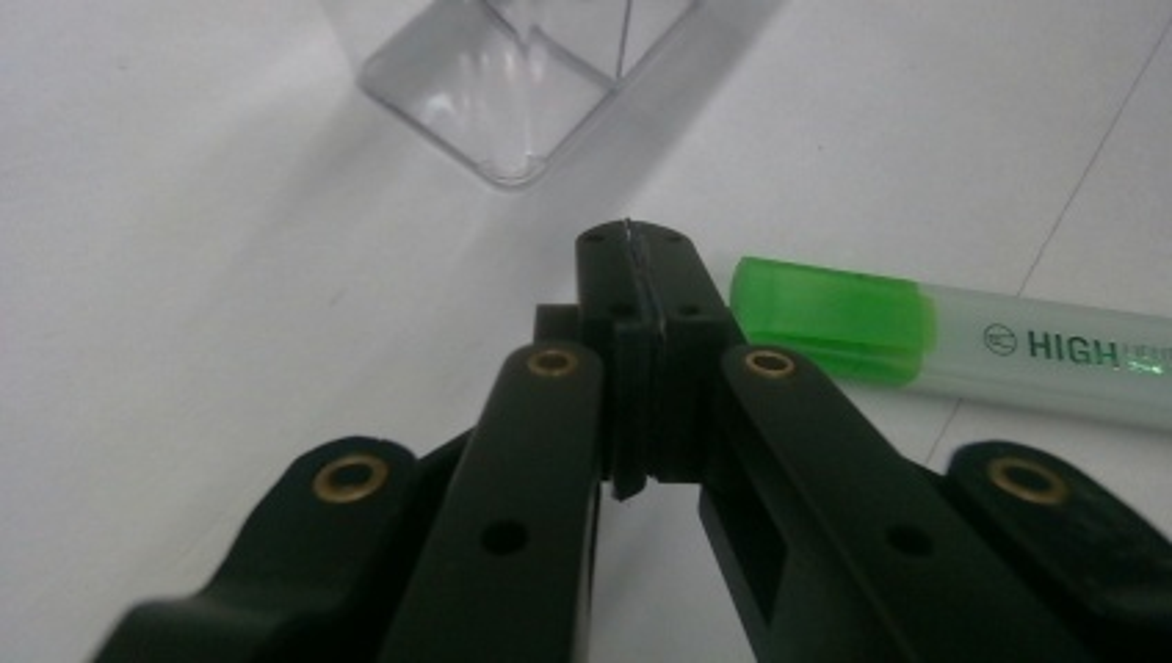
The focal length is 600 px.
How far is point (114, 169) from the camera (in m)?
0.148
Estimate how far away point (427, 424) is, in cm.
13.1
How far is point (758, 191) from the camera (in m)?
0.152
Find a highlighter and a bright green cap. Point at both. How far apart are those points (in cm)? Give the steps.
Highlighter: pixel (999, 349), depth ~ 12.8 cm
Bright green cap: pixel (852, 319), depth ~ 12.7 cm
Difference in the image plane ~ 3.2 cm
Depth difference = 12.8 - 12.7 = 0.1 cm
Straight-line distance = sqrt(difference in the image plane**2 + depth difference**2) = sqrt(3.2**2 + 0.1**2) = 3.2 cm
